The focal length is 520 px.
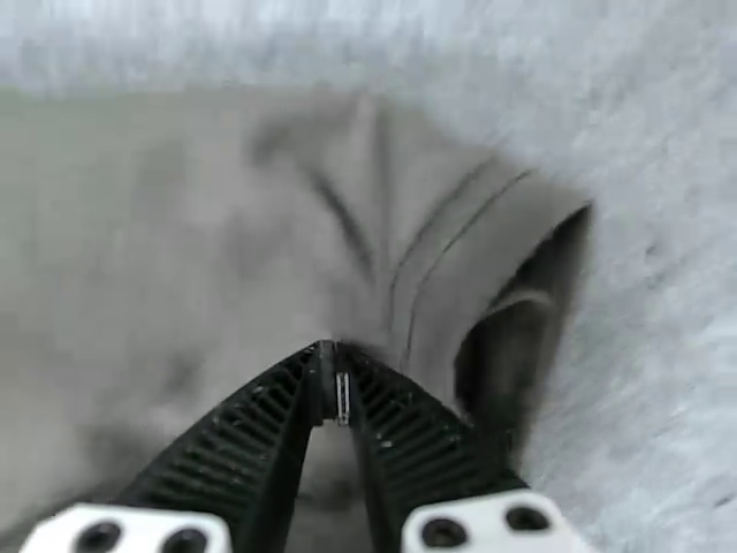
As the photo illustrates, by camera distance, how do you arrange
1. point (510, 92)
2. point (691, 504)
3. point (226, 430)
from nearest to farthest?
point (226, 430)
point (510, 92)
point (691, 504)

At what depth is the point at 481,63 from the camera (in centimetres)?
12.9

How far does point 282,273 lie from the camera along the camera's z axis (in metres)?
0.150

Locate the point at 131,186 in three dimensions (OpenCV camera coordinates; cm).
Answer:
(-6.3, -2.4, 14.8)

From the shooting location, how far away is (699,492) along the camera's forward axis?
17.0 centimetres

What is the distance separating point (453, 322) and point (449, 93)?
0.059 metres

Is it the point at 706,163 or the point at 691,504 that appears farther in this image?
the point at 691,504

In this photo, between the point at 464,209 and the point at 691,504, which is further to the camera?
the point at 691,504

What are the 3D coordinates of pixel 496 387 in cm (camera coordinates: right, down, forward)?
(3.8, 3.1, 14.2)

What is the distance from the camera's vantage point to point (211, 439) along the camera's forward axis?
10.0cm

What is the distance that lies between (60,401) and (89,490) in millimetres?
29

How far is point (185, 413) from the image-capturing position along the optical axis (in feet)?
0.515

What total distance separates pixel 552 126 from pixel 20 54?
0.134m

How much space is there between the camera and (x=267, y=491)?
0.090m

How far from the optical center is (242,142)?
0.480ft

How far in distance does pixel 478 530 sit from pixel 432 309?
0.072 meters

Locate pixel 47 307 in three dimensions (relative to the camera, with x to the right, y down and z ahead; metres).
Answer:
(-0.088, 0.010, 0.151)

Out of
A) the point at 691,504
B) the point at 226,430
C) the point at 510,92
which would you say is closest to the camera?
the point at 226,430

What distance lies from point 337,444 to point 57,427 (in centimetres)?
8.4

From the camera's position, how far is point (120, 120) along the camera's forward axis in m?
0.144

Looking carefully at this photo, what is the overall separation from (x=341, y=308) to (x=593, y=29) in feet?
0.311

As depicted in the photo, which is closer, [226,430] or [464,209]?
[226,430]

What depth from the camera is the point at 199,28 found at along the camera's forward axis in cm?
12.6
